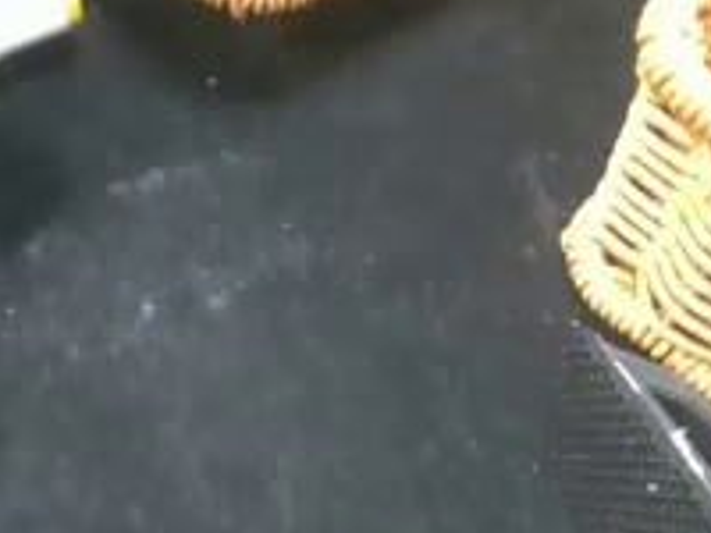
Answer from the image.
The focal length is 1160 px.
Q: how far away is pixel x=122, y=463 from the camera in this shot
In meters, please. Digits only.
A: 0.261
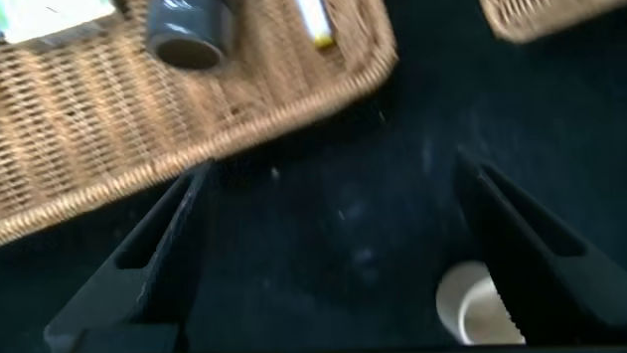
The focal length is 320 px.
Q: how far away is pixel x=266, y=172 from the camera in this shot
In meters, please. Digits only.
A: 0.230
